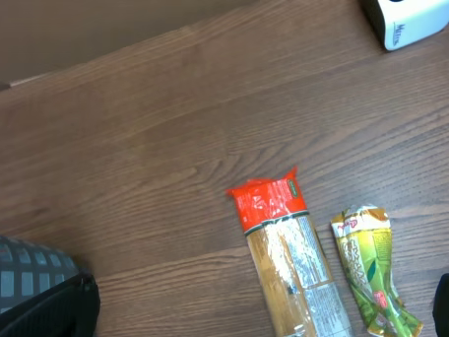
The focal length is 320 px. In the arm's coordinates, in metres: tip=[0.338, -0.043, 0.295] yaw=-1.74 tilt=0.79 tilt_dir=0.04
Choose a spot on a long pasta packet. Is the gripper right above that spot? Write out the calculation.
Long pasta packet: pixel (309, 315)
Going straight down, the gripper lands at: (312, 284)
Offset right in the image ≈ -0.005 m
Offset up in the image ≈ -0.031 m
Image right, in the arm's axes = (cos(yaw), sin(yaw)) = (cos(-1.74), sin(-1.74)) = (-0.168, -0.986)
Image up, in the arm's axes = (-sin(yaw), cos(yaw)) = (0.986, -0.168)
Move = offset right · image right + offset up · image up = -0.005 · (-0.168, -0.986) + (-0.031) · (0.986, -0.168) = (-0.030, 0.010) m
Target = tip + move = (0.338, -0.043) + (-0.030, 0.010) = (0.308, -0.033) m
Distance to move = √((-0.030)² + 0.010²) = 0.032 m
Lined up (within 0.02 m)? 0.032 ≥ 0.02, so no
